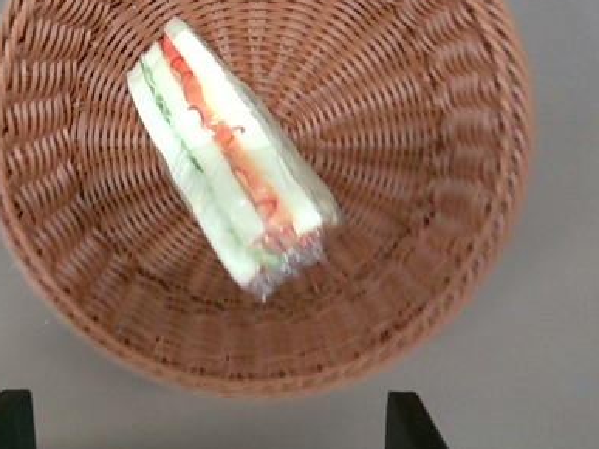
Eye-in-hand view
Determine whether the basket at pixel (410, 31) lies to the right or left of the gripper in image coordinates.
right
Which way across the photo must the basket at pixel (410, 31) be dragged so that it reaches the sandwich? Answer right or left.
left
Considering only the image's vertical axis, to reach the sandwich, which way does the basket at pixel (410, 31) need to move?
down
